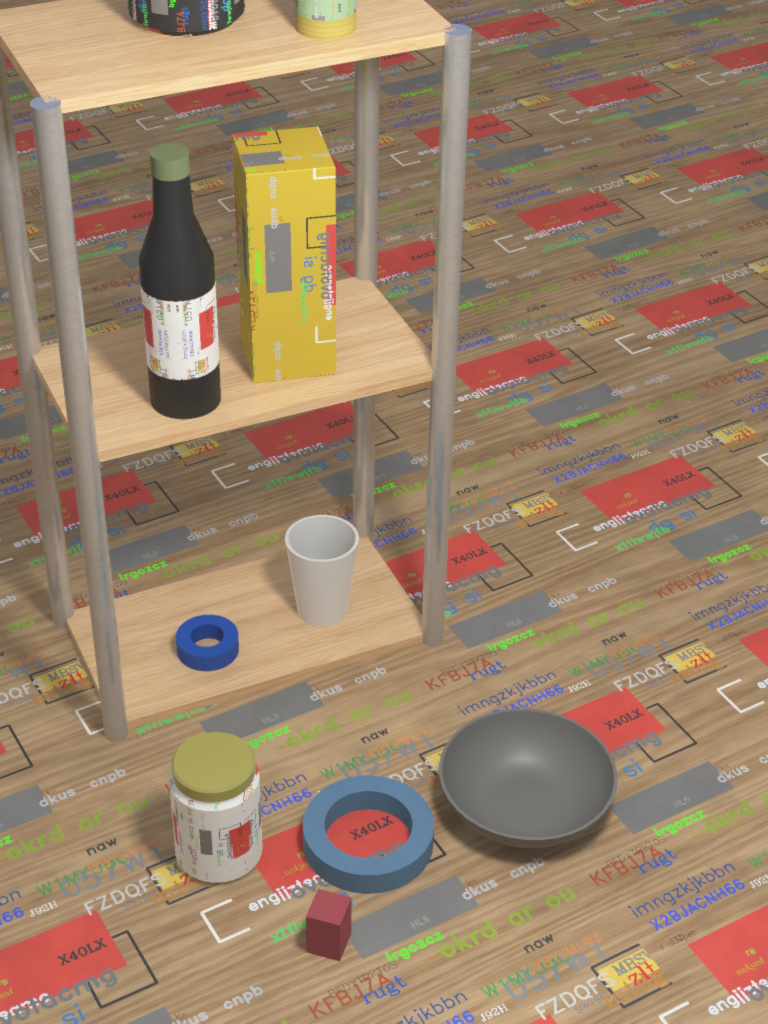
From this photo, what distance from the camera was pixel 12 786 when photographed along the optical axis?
1612 mm

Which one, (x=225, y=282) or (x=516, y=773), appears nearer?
(x=516, y=773)

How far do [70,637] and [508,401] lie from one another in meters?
0.61

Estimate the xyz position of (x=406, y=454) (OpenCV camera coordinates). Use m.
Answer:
(0.025, -0.064, 2.007)

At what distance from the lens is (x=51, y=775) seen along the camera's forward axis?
1.62 metres

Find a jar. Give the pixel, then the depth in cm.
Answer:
(216, 807), 146.7 cm

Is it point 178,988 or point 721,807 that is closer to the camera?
point 178,988

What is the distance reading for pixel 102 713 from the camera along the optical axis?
1.64m

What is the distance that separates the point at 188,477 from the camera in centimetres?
196.9

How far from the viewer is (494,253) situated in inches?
92.57

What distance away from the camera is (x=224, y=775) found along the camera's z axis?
4.823 ft

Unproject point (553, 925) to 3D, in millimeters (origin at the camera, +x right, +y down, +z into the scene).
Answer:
(141, 344, 1499)

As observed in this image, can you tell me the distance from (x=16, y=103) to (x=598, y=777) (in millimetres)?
1551

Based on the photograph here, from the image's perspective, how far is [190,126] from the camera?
2622mm

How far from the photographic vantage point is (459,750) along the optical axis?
161.1cm

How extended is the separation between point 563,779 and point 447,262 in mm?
477

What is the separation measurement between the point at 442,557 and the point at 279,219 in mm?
393

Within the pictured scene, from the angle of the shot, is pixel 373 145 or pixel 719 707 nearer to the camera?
pixel 373 145
